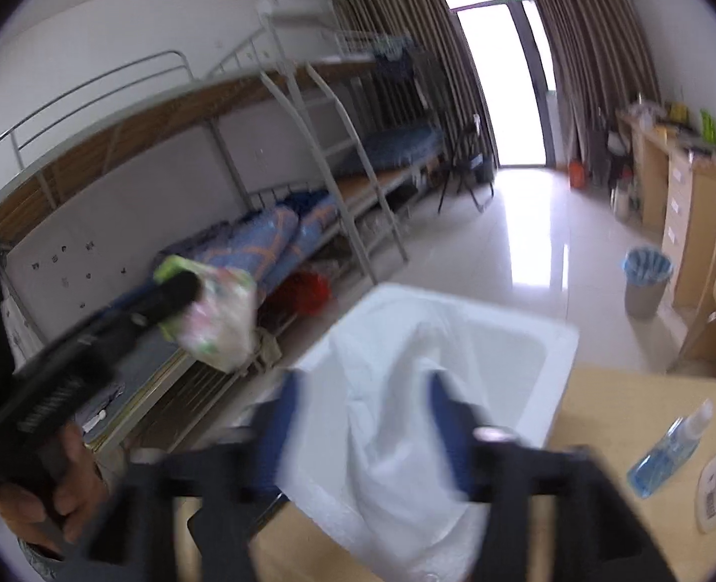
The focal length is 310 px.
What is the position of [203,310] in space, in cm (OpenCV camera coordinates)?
(-6.9, 0.8, 12.5)

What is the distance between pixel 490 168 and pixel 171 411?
329.4cm

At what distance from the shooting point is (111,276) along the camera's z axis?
1.571 m

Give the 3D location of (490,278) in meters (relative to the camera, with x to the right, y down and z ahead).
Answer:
(0.761, -0.072, 1.657)

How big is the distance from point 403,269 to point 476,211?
94.6 centimetres

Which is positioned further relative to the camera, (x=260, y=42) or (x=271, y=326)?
(x=260, y=42)

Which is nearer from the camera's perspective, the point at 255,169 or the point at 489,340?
the point at 489,340

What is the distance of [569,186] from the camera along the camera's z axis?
7.534ft

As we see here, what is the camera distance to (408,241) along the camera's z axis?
232.4 cm

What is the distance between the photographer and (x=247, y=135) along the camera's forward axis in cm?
228.6

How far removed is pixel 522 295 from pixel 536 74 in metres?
2.582

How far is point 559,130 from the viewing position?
94.48 inches

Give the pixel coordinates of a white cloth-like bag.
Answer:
(387, 432)

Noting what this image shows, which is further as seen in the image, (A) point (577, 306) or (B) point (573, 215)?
(B) point (573, 215)

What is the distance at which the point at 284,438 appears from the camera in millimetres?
86

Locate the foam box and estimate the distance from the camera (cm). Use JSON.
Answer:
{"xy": [527, 357], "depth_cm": 17.9}

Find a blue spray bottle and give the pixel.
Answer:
(663,452)

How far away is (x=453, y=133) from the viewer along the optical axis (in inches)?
117.65

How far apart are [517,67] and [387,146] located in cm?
174.0

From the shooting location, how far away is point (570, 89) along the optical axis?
6.256ft

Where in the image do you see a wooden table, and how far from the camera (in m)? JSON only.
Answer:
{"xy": [612, 408], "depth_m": 0.231}
